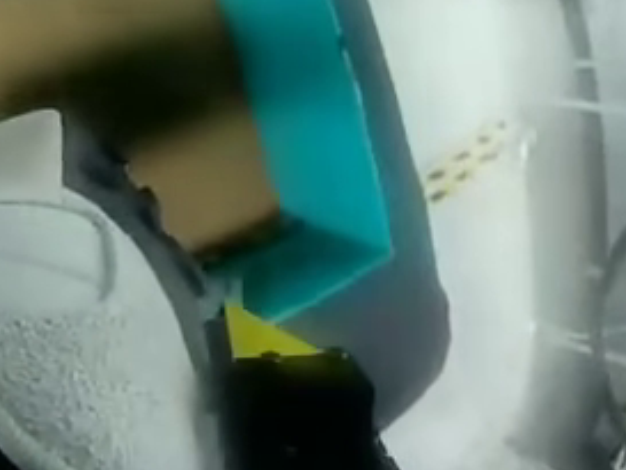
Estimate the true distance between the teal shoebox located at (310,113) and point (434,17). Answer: From the teal shoebox located at (310,113) to point (434,17) it is 154 cm.
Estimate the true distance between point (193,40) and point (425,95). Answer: From point (193,40) to point (425,95) it is 143 cm.
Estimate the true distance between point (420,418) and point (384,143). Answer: From point (420,418) to point (384,143) it is 192 cm.
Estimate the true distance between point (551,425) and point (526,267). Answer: From point (551,425) to point (526,267) it is 171 cm.
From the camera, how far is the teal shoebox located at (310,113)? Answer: In camera coordinates, the teal shoebox located at (310,113) has a depth of 37 cm.
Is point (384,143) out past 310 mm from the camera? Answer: Yes
